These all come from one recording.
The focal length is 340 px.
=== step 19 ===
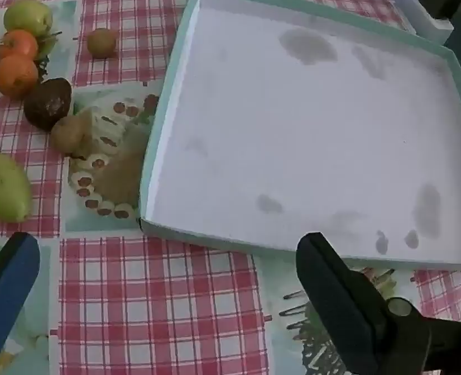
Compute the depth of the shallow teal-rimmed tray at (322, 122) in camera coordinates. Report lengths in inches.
around 10.5 inches
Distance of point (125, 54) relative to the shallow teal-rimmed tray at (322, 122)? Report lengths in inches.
around 7.0 inches
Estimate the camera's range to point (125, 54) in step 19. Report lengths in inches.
around 10.6 inches
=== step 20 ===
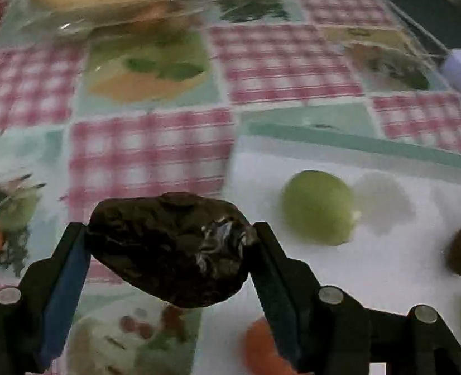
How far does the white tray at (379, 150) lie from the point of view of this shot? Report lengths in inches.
around 9.2 inches
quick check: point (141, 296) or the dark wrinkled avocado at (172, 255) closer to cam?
the dark wrinkled avocado at (172, 255)
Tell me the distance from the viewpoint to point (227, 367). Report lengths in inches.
around 6.8 inches
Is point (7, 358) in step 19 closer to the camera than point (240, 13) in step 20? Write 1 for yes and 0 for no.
1
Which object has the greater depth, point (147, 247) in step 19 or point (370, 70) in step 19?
point (370, 70) in step 19
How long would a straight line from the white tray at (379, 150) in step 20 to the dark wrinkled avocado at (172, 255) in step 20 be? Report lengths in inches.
around 7.5 inches
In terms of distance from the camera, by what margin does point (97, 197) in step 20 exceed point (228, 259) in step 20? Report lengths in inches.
around 4.5 inches
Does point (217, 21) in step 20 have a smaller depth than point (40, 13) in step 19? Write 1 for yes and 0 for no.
0
